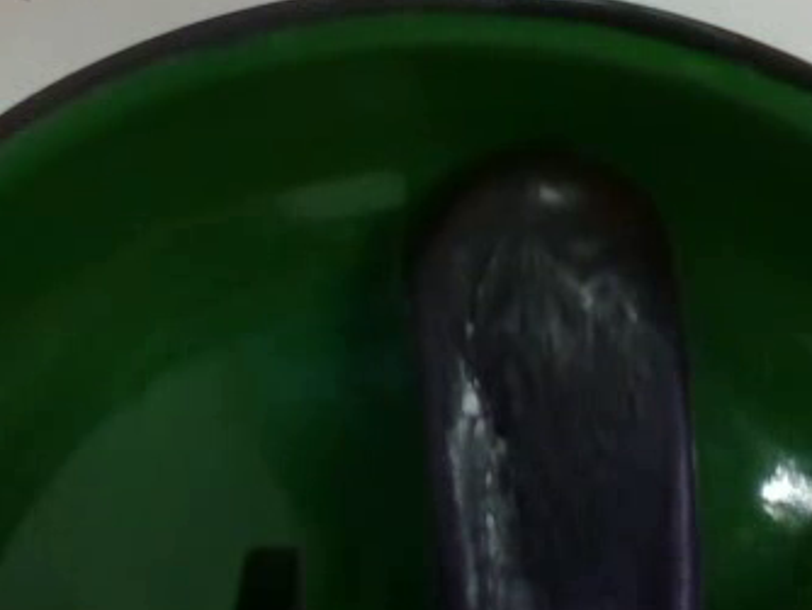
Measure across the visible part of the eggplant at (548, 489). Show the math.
Real size ≈ 3.5 cm
Edges: (434, 498), (694, 478)
Apparent size = √((694 - 434)² + (498 - 478)²) = 261 px
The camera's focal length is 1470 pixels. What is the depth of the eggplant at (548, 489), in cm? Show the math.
Depth = focal length × real size / apparent size = 1470 × 3.5 / 261 = 19.7 cm
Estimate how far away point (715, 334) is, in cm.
22.5
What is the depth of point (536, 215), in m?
0.201
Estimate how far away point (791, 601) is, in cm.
22.9
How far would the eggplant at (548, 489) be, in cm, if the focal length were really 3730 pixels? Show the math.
Depth = focal length × real size / apparent size = 3730 × 3.5 / 261 = 50.0 cm
